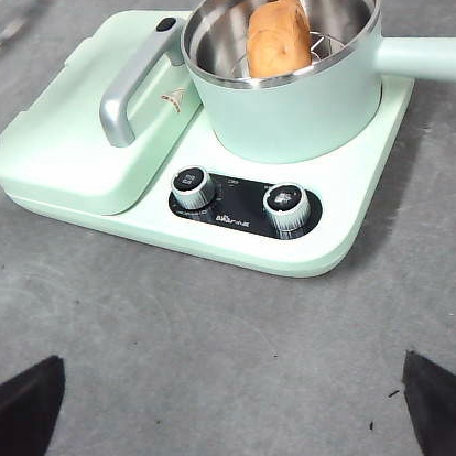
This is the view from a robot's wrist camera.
Next target the orange-brown potato seen at <277, 35>: what gripper-frame move gets the fingertips there (millimeters)? No need to be exact. Number only. Positive means right and down and forward. -> 33, -88, 312
